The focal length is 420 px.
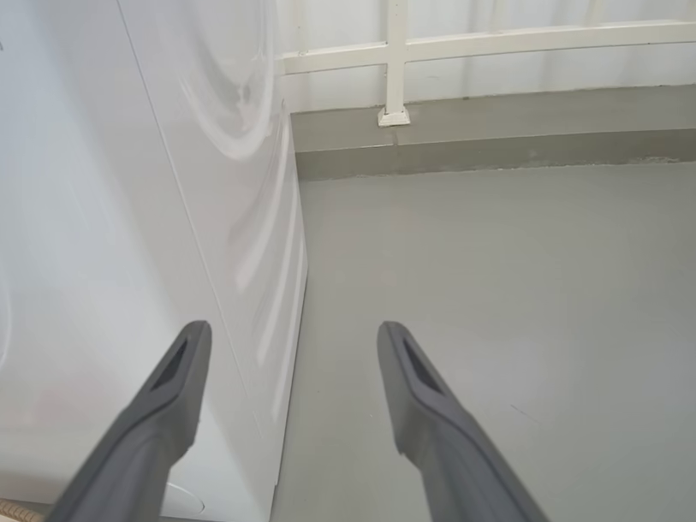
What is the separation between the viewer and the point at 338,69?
1.094 metres

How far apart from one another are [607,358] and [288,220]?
484 millimetres

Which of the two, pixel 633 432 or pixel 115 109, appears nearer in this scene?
pixel 115 109

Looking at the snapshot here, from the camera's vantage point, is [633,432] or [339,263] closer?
[633,432]

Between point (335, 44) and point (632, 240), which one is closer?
point (632, 240)

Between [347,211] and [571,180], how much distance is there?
19.95 inches

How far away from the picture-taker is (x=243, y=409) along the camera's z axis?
0.338 meters

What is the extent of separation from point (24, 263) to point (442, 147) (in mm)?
983

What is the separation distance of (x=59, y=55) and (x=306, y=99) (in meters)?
1.142

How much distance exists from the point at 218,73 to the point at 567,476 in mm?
544

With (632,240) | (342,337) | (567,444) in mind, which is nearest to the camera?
(567,444)

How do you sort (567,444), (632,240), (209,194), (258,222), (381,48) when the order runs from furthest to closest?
(381,48), (632,240), (567,444), (258,222), (209,194)

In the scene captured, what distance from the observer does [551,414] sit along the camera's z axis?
55.6 cm

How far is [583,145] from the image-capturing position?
1.058 metres

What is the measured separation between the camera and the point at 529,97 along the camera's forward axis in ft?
4.109

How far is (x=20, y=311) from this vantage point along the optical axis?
0.694 feet

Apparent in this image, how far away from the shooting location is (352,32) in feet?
3.592

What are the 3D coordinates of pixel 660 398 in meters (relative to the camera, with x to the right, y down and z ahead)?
(0.395, 0.176, 0.574)

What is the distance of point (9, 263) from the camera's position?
19.1cm

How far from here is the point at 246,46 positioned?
392 mm

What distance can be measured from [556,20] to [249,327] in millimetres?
1098

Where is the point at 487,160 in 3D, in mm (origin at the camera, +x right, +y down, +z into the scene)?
(321, -234, 1073)

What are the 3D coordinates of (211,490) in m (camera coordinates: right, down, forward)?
(-0.124, 0.212, 0.356)
